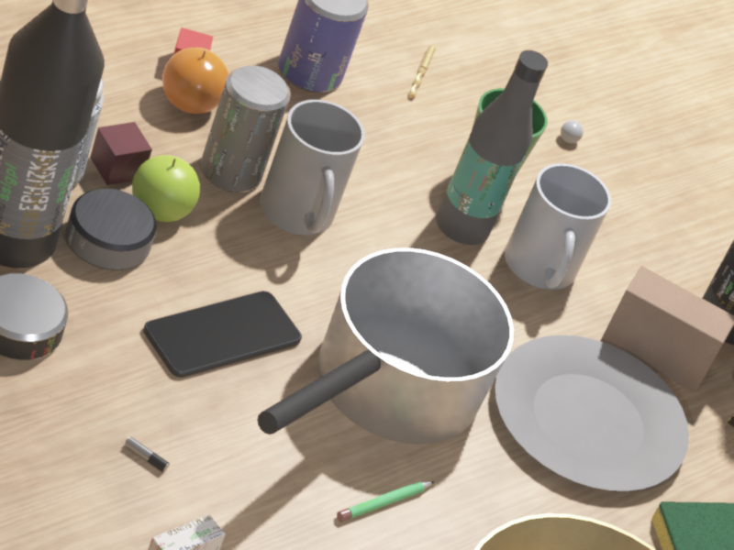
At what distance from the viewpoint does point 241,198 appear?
2.438 meters

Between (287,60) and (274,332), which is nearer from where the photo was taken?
(274,332)

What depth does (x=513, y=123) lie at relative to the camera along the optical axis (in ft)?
7.811

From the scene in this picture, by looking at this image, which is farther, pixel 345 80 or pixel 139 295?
pixel 345 80

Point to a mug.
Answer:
[311, 167]

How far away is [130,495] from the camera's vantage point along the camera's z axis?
2124 mm

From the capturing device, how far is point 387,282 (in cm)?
233.5

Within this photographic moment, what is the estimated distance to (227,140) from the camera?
239.3 centimetres

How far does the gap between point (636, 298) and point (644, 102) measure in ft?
1.388

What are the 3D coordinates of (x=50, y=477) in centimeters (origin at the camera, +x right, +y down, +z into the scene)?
(-28.1, 17.9, 211.3)

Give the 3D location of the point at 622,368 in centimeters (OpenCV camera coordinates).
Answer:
(25.7, 9.5, 240.2)

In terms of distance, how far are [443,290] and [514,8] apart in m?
0.573

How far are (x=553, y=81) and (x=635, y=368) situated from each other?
0.453 meters

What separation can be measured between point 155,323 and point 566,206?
480 millimetres

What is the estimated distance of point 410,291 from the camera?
7.708ft

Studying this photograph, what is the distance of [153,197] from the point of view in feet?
7.678

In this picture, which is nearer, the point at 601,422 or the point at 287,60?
the point at 601,422

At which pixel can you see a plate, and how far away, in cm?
(592, 412), 235.6 cm

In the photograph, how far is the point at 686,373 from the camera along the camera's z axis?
7.917ft
